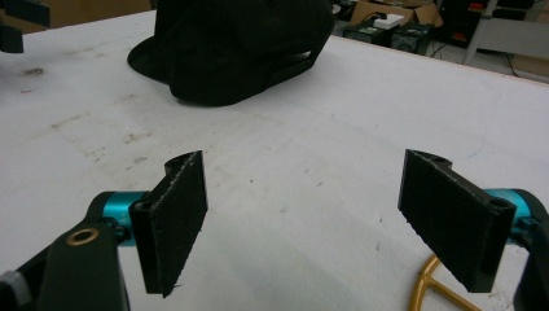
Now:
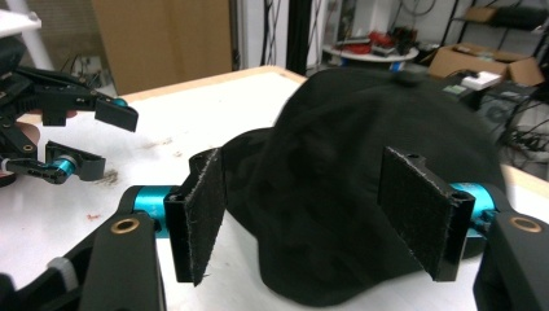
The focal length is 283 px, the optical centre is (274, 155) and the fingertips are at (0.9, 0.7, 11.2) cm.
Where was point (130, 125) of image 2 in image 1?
[43, 19]
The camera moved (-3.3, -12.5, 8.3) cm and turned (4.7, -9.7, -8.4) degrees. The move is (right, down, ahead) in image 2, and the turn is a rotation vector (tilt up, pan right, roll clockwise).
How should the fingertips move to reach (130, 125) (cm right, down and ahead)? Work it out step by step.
Same point in image 1: (43, 19)
Lens distortion: small
Corrected for the turn = (43, 19) rotated by (-4.7, 9.7, 8.4) degrees = (137, 34)
Parallax in y = 34 − 125 = -91 px
Pixels from centre = 34 − 155 = -121 px
Depth = (focal length × move down − pixels from centre × move ahead) / parallax = (283 × (-12.5) − (-121) × 8.3) / (-91) = (-3537.5 − (-1004.3)) / (-91) = -2533.2 / (-91) = 27.8 cm
Right of the camera = (x − centre x) × depth / focal length = (130 − 274) × 27.8 / 283 = -14.1 cm
Down from the camera = (y − centre y) × depth / focal length = (125 − 155) × 27.8 / 283 = -2.9 cm
Offset = (right, down, depth) − fingertips = (-14.1, -2.9, 27.8) − (0.9, 0.7, 11.2) = (-15.0, -3.6, 16.6) cm
If I closed now, would that point be between the fingertips? no
